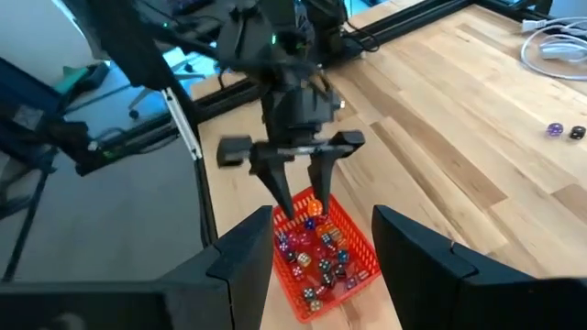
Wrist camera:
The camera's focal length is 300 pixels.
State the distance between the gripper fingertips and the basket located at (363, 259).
31 centimeters

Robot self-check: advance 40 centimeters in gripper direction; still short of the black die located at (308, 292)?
no

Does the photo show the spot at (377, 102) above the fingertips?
yes

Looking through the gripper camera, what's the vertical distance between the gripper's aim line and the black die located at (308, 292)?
down 23 centimeters

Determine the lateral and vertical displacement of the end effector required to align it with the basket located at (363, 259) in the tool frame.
right 7 centimeters, down 20 centimeters

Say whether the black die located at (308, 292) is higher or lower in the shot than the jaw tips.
lower

